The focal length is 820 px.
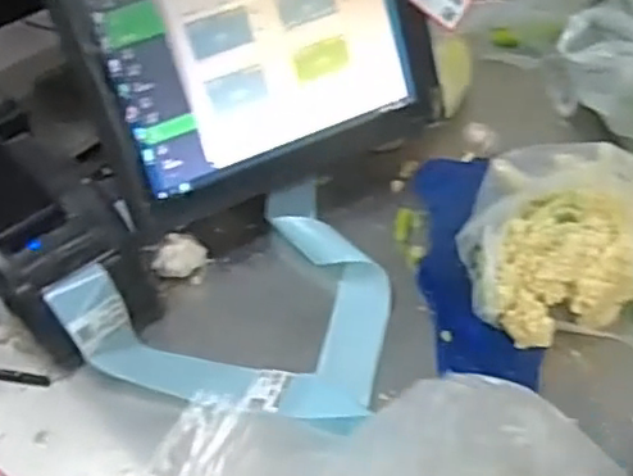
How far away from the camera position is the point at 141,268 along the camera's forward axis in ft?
3.105

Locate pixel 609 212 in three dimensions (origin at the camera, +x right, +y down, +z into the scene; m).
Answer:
(0.309, -0.027, 0.859)

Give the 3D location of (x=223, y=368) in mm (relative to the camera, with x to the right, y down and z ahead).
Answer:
(-97, 137, 870)

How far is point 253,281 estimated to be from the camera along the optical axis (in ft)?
3.206

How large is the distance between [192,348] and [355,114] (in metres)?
0.340

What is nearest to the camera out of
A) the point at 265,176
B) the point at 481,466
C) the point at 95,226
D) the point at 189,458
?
the point at 481,466

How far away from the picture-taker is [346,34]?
0.966 m

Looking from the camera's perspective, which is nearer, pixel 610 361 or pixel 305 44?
pixel 610 361

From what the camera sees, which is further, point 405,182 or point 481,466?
point 405,182

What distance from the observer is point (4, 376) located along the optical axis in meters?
0.893

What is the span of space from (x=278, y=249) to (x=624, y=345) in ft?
1.356

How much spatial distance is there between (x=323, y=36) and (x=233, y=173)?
0.637ft

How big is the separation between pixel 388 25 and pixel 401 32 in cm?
2.0

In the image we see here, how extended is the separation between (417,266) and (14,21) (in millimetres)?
740

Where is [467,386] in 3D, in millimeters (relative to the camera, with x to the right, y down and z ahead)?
(108, 106, 587)

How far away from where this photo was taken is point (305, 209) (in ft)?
3.565

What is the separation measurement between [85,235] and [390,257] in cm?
35.0

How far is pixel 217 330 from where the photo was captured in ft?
3.200

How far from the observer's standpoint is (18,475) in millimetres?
819

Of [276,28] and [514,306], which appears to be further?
[276,28]

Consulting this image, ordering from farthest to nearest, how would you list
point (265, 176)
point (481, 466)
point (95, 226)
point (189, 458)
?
point (265, 176), point (95, 226), point (189, 458), point (481, 466)

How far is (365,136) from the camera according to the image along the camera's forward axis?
3.620 feet

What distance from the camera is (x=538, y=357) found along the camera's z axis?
0.848m
